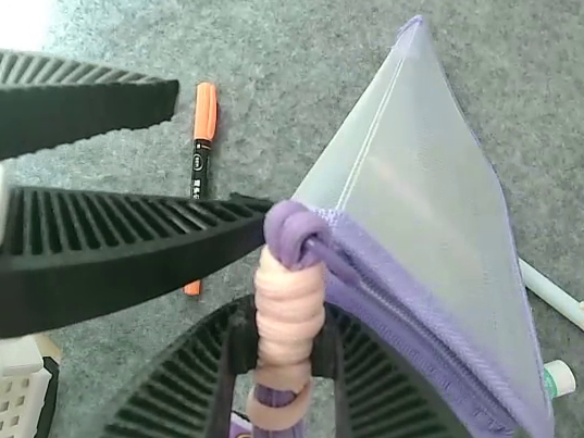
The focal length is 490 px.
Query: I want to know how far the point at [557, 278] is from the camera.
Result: 31.2 cm
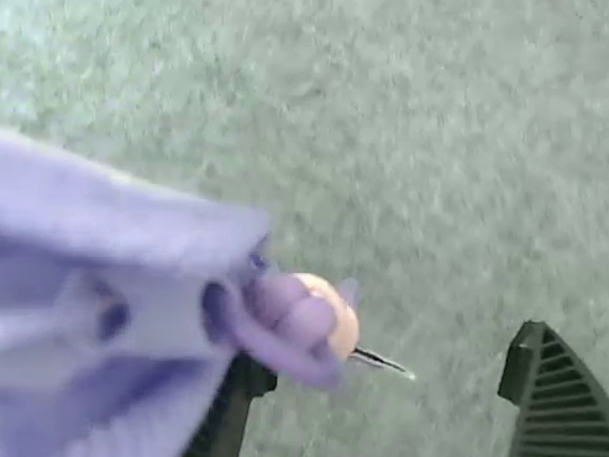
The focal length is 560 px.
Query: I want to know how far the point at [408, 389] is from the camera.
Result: 23.2 cm
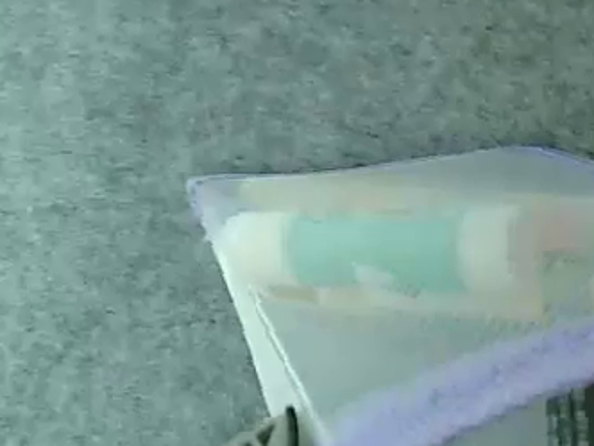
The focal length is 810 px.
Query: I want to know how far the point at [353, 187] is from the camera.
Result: 28.9 cm
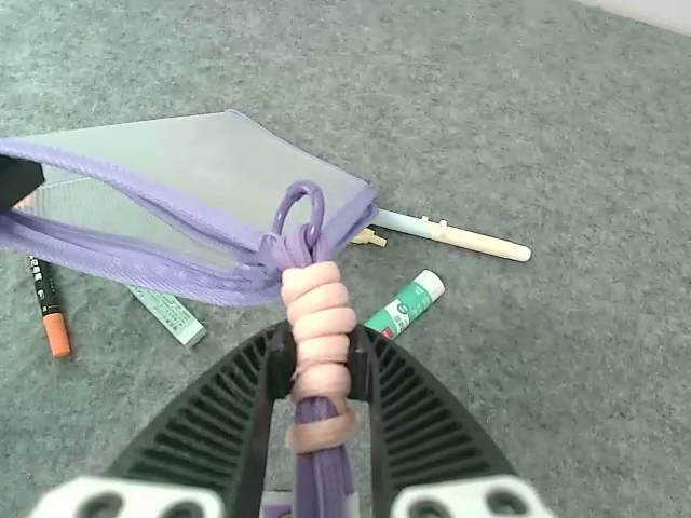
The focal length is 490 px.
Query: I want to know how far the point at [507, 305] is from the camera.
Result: 34.0 cm
